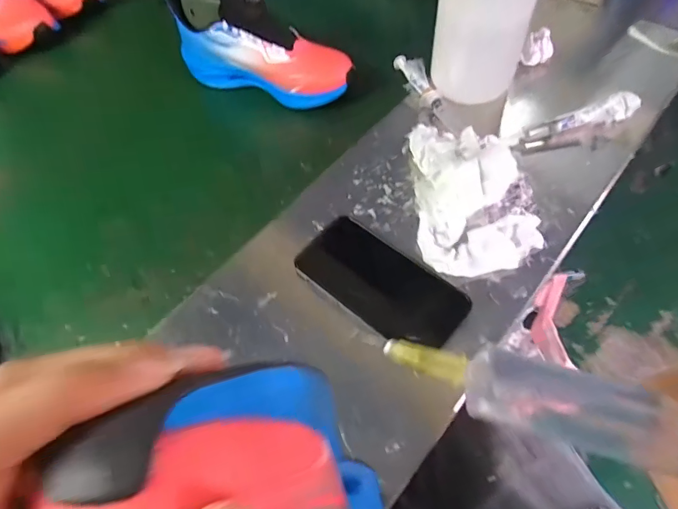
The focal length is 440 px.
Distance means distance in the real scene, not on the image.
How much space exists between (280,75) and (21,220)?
1.153 feet

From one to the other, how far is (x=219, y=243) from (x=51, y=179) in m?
0.287

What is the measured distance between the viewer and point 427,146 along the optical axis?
0.431 metres

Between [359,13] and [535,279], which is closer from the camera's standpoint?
[535,279]

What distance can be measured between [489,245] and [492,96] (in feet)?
0.637

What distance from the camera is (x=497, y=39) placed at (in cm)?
43.9

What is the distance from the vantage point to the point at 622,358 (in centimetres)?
107.3

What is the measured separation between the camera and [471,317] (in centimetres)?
36.4

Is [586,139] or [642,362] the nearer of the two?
[586,139]

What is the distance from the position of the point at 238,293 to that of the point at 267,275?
0.030 meters

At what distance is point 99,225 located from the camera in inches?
19.70

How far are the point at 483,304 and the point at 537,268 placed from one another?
0.063 meters

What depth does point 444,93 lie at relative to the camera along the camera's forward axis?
0.500 meters

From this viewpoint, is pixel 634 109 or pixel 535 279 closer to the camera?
pixel 535 279

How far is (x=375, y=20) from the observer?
1.121m

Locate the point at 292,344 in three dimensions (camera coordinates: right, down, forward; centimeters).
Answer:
(-3.9, 7.5, 36.6)

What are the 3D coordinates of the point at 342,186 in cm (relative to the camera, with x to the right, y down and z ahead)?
(0.4, -7.0, 45.3)

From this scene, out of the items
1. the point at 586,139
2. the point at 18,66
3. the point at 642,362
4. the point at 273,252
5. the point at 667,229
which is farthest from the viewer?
the point at 667,229

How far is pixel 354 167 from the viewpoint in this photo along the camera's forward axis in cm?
46.3

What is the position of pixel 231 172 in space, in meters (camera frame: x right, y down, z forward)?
(-0.130, -0.099, 0.530)

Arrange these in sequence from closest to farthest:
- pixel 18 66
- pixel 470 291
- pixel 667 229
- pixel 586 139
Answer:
pixel 470 291 < pixel 586 139 < pixel 18 66 < pixel 667 229

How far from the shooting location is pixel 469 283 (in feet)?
1.255

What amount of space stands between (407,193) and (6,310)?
41.9 centimetres
